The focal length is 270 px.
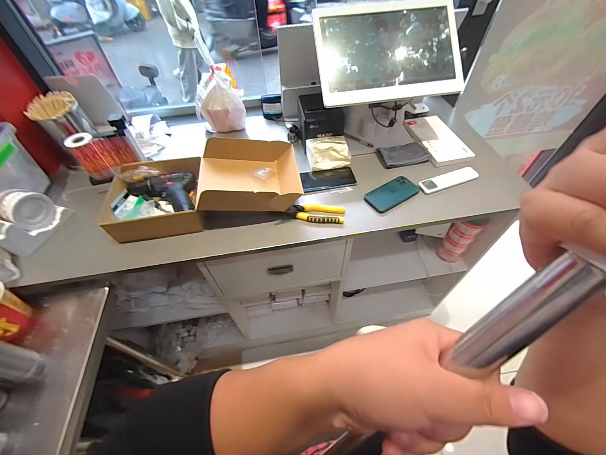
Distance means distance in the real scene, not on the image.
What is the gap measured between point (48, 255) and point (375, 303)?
3.877 ft

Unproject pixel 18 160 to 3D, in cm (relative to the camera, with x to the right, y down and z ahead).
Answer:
(-74.2, -17.6, 70.7)

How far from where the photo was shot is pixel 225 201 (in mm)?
616

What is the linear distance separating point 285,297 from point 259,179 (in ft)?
1.97

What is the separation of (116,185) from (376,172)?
708 mm

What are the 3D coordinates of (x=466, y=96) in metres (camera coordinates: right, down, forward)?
(0.679, -0.545, 1.125)

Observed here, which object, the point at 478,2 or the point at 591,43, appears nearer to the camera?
the point at 478,2

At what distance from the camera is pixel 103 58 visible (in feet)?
6.99

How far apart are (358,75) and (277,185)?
1.175ft

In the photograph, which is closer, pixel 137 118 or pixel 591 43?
pixel 137 118

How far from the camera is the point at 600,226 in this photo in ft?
0.36

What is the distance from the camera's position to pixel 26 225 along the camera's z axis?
2.085ft

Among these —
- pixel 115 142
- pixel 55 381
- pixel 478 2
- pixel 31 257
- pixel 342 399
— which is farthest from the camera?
pixel 478 2

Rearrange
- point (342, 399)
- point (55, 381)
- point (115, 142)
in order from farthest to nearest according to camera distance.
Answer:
point (115, 142)
point (55, 381)
point (342, 399)

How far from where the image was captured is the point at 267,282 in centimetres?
88.3

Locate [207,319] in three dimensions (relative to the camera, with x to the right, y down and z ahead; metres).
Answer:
(-0.423, 0.406, 1.193)

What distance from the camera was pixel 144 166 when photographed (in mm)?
738

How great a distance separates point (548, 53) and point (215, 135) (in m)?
1.28

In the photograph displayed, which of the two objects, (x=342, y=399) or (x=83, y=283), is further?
(x=83, y=283)

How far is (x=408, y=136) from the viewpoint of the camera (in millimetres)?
871

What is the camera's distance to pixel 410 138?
33.98 inches

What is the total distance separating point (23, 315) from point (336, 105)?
0.89 m

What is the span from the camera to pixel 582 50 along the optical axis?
1.03 metres
